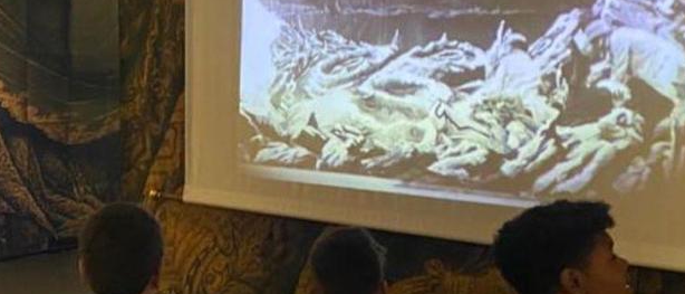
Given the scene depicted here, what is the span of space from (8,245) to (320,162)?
322 centimetres

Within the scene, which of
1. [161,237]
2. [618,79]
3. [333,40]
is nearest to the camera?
[161,237]

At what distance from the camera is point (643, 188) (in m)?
3.91

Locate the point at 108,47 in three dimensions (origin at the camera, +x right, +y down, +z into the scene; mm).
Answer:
(-1779, -761, 7341)

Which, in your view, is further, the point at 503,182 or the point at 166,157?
the point at 166,157

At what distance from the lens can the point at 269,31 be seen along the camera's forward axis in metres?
4.91

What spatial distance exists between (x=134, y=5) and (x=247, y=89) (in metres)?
1.02

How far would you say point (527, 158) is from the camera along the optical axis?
4.15 m

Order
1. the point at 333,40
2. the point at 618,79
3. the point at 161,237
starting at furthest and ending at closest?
the point at 333,40
the point at 618,79
the point at 161,237

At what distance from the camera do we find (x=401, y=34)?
446 centimetres

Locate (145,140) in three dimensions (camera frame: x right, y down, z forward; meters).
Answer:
(-1.13, -0.04, 5.54)

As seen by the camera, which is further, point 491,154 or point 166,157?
point 166,157

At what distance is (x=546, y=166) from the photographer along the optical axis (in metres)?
4.10

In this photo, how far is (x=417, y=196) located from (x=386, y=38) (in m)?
0.72

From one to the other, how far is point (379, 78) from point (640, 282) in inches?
54.8

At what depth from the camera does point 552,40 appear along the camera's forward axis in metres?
4.06

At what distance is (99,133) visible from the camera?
7.31 meters

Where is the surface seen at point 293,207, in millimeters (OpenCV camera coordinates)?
(-244, 300, 4889)

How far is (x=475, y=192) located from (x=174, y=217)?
6.24 ft

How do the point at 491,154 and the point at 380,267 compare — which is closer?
the point at 380,267

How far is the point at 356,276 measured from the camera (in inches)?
82.5

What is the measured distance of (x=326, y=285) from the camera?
6.95 ft

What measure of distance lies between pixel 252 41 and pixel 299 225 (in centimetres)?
96
